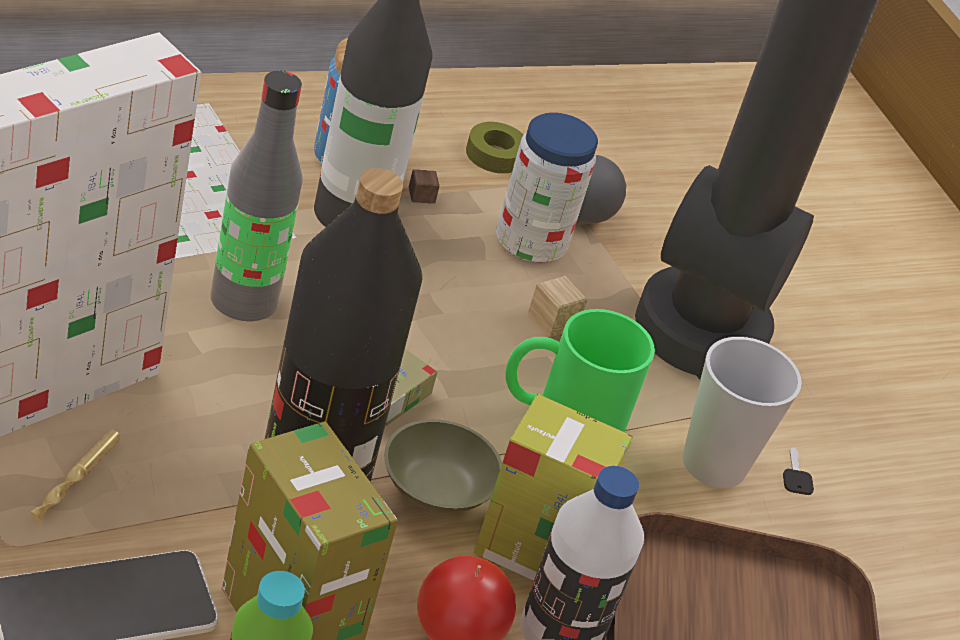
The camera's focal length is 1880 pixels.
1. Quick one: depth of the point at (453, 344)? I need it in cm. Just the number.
165
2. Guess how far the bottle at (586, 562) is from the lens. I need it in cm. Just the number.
134
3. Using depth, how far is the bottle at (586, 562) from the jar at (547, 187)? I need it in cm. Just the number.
46
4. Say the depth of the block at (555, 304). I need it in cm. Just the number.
167
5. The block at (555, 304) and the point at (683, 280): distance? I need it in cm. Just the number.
12
